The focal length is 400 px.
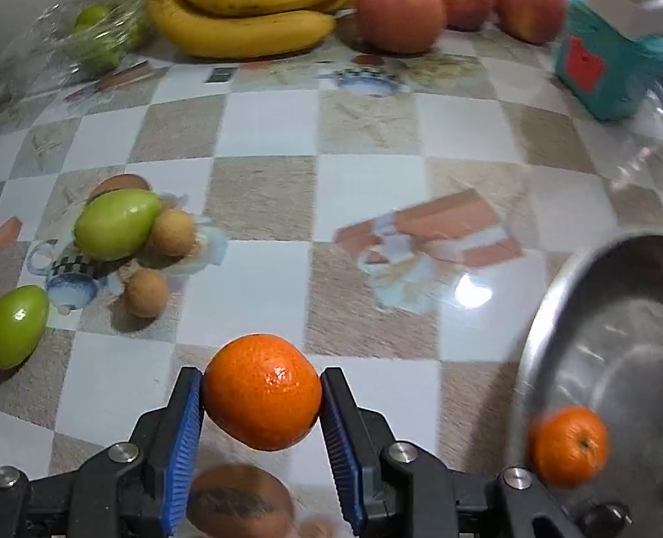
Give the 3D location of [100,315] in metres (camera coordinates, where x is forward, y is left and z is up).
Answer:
(0.200, 0.133, -0.027)

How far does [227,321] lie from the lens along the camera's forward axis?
7.78 inches

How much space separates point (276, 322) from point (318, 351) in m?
0.026

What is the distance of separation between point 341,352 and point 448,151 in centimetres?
14.5

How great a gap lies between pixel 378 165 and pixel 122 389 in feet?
0.647

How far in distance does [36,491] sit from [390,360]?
159mm

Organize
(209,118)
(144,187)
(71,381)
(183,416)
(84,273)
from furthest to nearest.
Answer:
(209,118)
(144,187)
(84,273)
(71,381)
(183,416)

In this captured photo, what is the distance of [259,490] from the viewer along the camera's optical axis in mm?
160

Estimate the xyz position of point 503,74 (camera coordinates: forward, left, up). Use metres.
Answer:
(0.279, -0.150, 0.159)

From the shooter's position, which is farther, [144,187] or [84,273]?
[144,187]

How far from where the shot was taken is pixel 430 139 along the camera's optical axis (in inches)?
9.63

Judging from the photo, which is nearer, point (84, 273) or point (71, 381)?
point (71, 381)

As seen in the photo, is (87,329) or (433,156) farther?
(433,156)

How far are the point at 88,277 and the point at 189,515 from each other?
155 mm

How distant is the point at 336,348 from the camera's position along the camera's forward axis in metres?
0.190

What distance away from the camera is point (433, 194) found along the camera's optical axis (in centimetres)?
22.7

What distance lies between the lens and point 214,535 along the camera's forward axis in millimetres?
149

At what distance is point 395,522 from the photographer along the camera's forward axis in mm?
65

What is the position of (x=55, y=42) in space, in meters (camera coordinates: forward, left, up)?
(0.261, 0.248, 0.223)

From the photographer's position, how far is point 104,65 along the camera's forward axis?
11.76 inches

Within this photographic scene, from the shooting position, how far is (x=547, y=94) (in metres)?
0.269

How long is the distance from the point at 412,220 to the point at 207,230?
4.63 inches

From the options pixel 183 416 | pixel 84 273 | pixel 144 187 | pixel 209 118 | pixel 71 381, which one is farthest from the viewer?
pixel 209 118
